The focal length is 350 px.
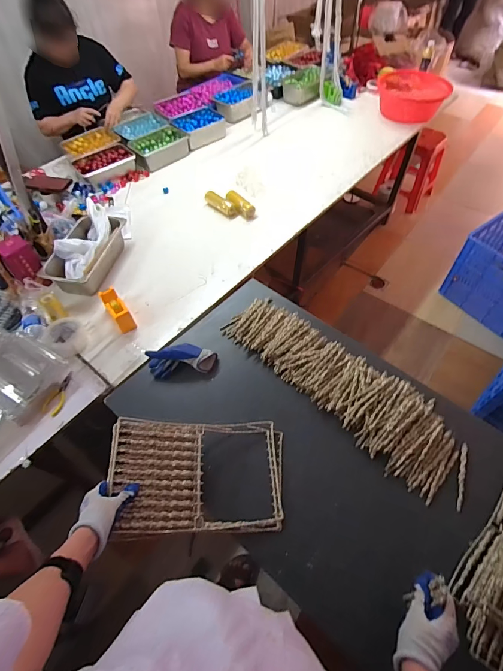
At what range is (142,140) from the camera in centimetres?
161.8

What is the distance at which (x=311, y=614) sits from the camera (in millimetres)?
656

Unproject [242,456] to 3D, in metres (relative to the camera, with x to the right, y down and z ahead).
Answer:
(-0.020, 0.283, 0.825)

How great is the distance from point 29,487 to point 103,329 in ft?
2.07

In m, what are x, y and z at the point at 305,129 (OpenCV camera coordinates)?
(0.272, -1.045, 1.787)

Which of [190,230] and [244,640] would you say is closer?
[244,640]

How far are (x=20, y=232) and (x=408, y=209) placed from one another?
2.38m

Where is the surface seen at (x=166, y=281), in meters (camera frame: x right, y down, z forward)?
(-0.291, -0.182, 1.198)

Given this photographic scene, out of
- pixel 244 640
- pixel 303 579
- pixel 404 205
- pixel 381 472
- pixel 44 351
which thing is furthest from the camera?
pixel 404 205

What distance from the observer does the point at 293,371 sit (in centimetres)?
94.7

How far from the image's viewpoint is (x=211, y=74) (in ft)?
7.07

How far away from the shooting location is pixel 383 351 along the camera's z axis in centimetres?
178.7

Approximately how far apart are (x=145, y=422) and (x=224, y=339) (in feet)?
1.17

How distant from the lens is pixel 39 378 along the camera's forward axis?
0.92m

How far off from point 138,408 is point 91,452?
24.39 inches

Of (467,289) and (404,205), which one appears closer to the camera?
(467,289)

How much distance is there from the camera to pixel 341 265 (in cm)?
223.1

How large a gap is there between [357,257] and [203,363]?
5.371 feet

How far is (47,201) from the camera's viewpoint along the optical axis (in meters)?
1.41

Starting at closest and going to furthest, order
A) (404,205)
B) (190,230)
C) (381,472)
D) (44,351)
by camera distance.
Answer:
(381,472), (44,351), (190,230), (404,205)

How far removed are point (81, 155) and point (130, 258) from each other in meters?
0.67

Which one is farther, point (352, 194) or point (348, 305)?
point (352, 194)

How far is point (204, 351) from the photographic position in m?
0.95
